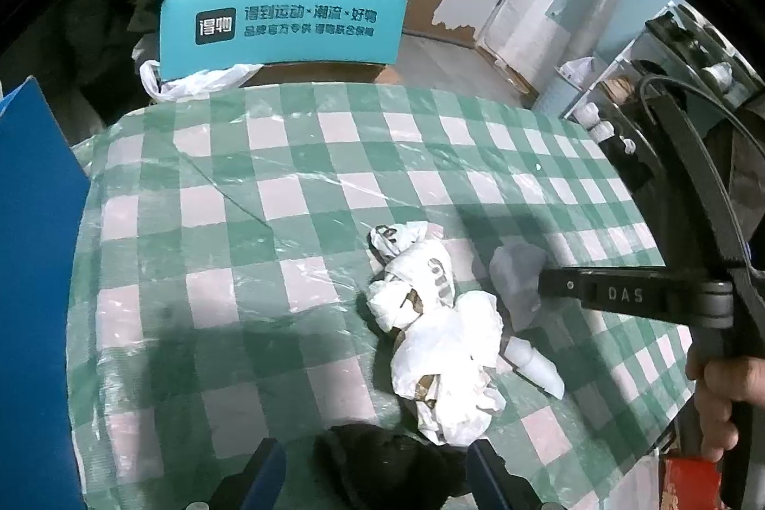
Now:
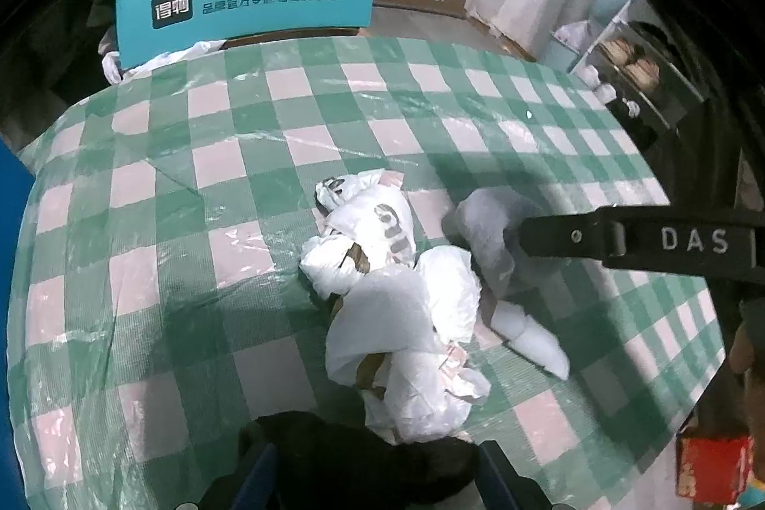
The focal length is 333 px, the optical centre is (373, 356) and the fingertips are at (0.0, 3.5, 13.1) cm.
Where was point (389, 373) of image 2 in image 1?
[438, 389]
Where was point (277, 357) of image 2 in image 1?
[343, 374]
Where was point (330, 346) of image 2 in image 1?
[396, 368]
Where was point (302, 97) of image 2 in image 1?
[351, 142]
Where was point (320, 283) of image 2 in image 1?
[384, 318]
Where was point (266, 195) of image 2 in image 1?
[328, 233]
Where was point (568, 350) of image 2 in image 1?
[563, 375]
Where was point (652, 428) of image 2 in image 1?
[632, 438]
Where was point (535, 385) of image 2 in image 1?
[538, 403]
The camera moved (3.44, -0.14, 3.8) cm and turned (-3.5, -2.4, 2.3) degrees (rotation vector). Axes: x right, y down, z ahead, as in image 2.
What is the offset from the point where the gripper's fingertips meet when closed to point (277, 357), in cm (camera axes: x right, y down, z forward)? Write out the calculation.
Match in image 1: (343, 374)
Lens distortion: small
Without the rotation = (343, 374) rotated by (3.5, 2.4, -2.3) degrees = (357, 355)
Disparity in x = 357 - 277 = 80 px
Pixels from centre = 357 - 373 = -16 px
Depth = (focal length * move right - pixels from centre * move ahead) / disparity = (333 * 3.44 - (-16) * 3.8) / 80 = (1145.52 - (-60.8)) / 80 = 1206.32 / 80 = 15.1 cm
Right of the camera: about -4.5 cm
Down from the camera: about 0.0 cm
From the fingertips = (right, down, depth) - fingertips = (-4.5, 0.0, 15.1) - (0.0, 3.5, 13.1) = (-4.5, -3.5, 2.0) cm
Between the fingers? no
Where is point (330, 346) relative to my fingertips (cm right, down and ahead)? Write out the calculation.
Match in image 1: (396, 368)
Lens distortion: small
Without the rotation = (396, 368) rotated by (3.5, 2.4, -2.3) degrees = (410, 346)
Disparity in x = 410 - 330 = 80 px
Pixels from centre = 410 - 373 = 37 px
Depth = (focal length * move right - pixels from centre * move ahead) / disparity = (333 * 3.44 - 37 * 3.8) / 80 = (1145.52 - 140.6) / 80 = 1004.92 / 80 = 12.6 cm
Right of the camera = (x - centre x) * depth / focal length = (330 - 373) * 12.6 / 333 = -1.6 cm
Down from the camera = (y - centre y) * depth / focal length = (346 - 356) * 12.6 / 333 = -0.4 cm
From the fingertips = (right, down, depth) - fingertips = (-1.6, -0.4, 12.6) - (0.0, 3.5, 13.1) = (-1.6, -3.9, -0.5) cm
Between the fingers? no
